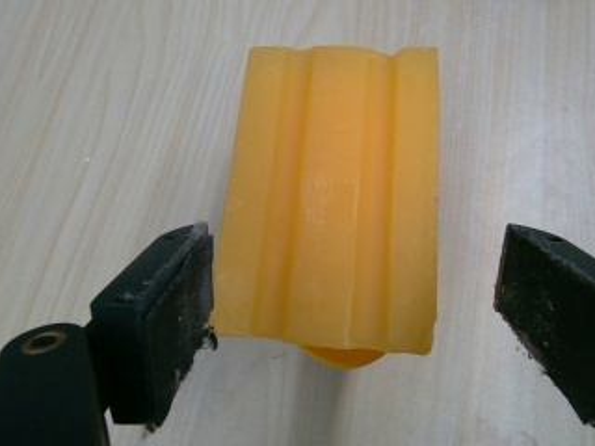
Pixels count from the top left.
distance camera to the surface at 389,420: 19 cm.
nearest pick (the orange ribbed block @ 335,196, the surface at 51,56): The orange ribbed block @ 335,196.
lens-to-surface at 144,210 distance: 24 cm.
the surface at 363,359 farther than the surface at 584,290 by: 7 cm.
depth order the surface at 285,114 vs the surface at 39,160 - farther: The surface at 39,160.
